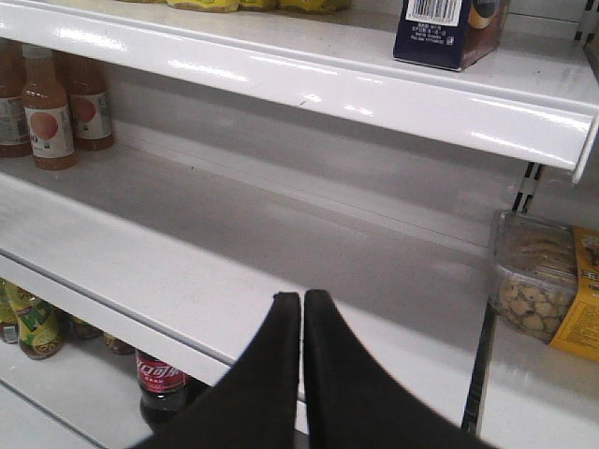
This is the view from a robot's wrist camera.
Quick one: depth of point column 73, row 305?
52.0 cm
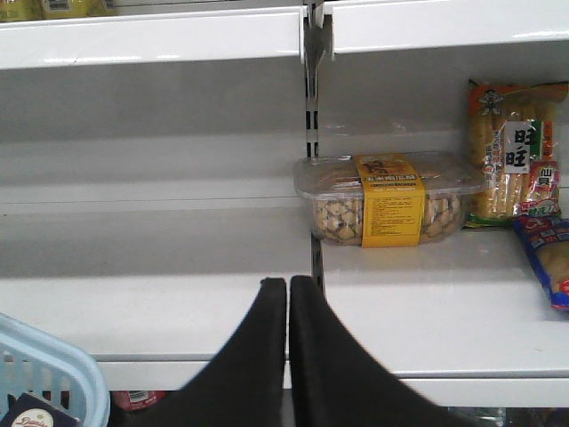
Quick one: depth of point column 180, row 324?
45.8 cm
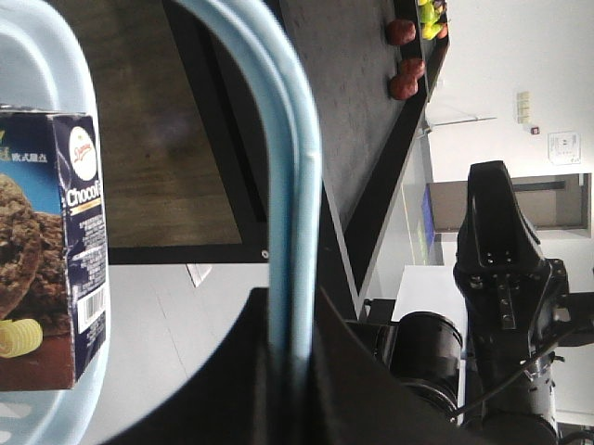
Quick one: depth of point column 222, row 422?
6.4 cm
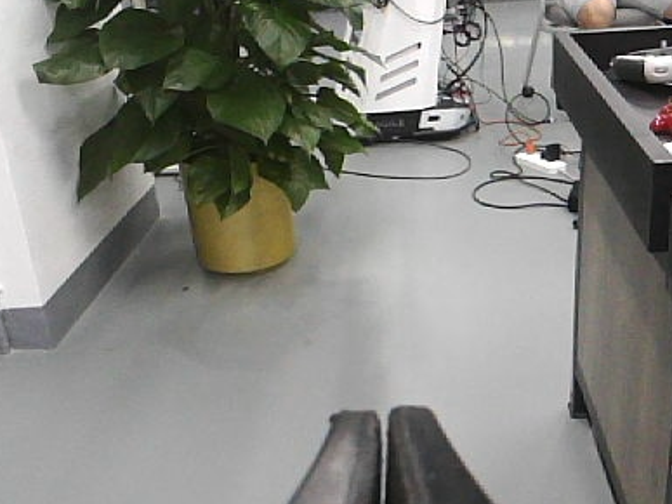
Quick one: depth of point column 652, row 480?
111.9 cm
